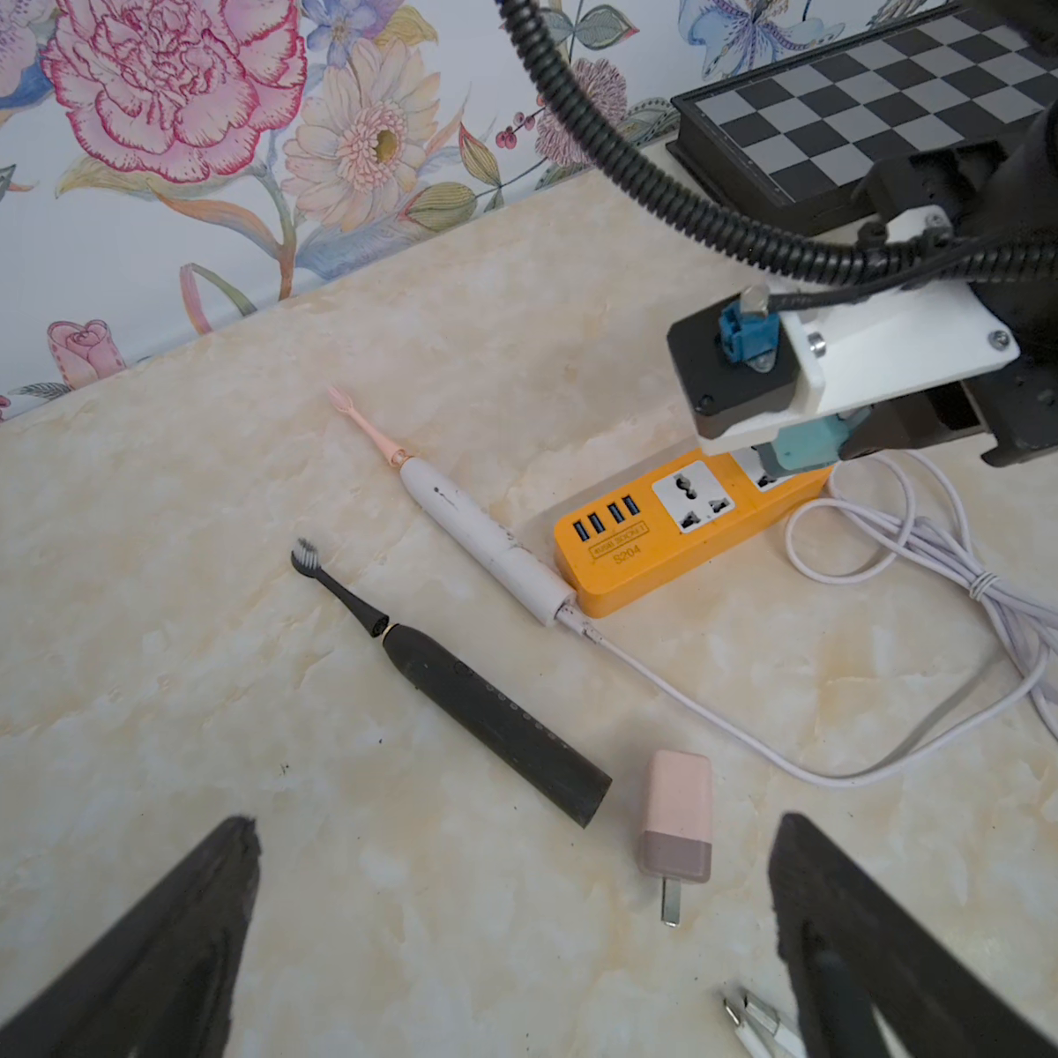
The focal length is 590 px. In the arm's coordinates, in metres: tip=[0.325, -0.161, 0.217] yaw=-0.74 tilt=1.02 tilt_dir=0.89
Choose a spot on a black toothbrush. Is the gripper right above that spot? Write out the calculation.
Black toothbrush: at (552, 765)
Where the gripper would land: (563, 887)
Offset right in the image ~ -0.004 m
Offset up in the image ~ 0.045 m
Image right, in the arm's axes = (cos(yaw), sin(yaw)) = (cos(-0.74), sin(-0.74)) = (0.738, -0.674)
Image up, in the arm's axes = (-sin(yaw), cos(yaw)) = (0.674, 0.738)
Move = offset right * image right + offset up * image up = -0.004 * (0.738, -0.674) + 0.045 * (0.674, 0.738) = (0.027, 0.036) m
Target = tip + move = (0.325, -0.161) + (0.027, 0.036) = (0.352, -0.125) m
Distance to move = sqrt(0.027**2 + 0.036**2) = 0.045 m
Lined up (within 0.02 m)? 0.045 >= 0.02, so no
